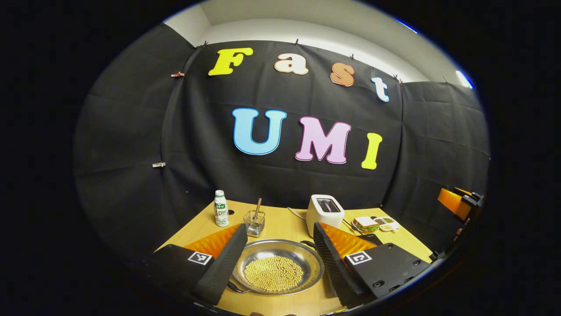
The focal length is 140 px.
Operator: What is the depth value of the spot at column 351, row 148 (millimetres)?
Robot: 801 millimetres
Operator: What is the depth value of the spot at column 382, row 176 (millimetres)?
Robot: 805 millimetres
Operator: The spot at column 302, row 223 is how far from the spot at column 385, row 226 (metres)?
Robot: 0.464 metres
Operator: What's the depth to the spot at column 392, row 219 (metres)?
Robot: 0.556 metres
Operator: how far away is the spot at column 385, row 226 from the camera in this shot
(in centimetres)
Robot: 51.2 centimetres
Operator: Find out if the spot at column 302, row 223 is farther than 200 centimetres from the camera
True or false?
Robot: false
